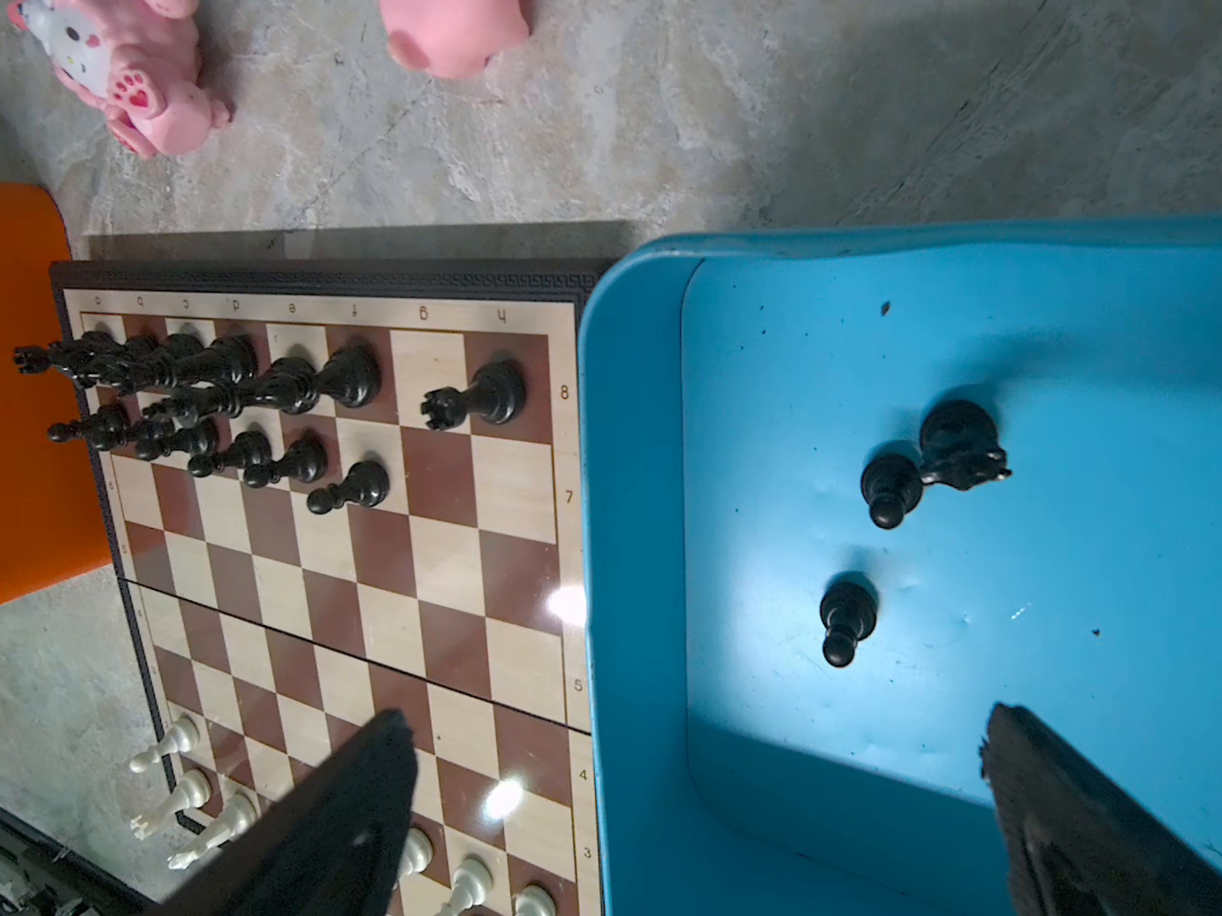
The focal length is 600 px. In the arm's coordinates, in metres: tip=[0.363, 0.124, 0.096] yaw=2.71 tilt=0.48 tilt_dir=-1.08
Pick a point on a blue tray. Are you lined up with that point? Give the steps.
Blue tray: pixel (1201, 429)
Going straight down, the gripper lands at: (803, 534)
Error right in the picture ≈ 0.088 m
Error up in the picture ≈ 0.037 m
Picture right, in the arm's axes = (cos(yaw), sin(yaw)) = (cos(2.71), sin(2.71)) = (-0.908, 0.418)
Picture up, in the arm's axes = (-sin(yaw), cos(yaw)) = (-0.418, -0.908)
Move = error right * picture right + error up * picture up = 0.088 * (-0.908, 0.418) + 0.037 * (-0.418, -0.908) = (-0.095, 0.003) m
Goal = tip + move = (0.363, 0.124) + (-0.095, 0.003) = (0.268, 0.127) m
Length of the move = sqrt((-0.095)^2 + 0.003^2) = 0.095 m
Lined up (within 0.02 m)? 0.095 >= 0.02, so no
